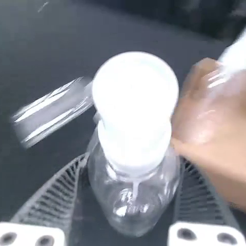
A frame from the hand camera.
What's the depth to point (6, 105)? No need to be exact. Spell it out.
Thirty centimetres.
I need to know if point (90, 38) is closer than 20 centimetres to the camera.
No.
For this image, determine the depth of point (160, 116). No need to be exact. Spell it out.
Six centimetres.
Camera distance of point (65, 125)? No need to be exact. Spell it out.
Twenty-nine centimetres.
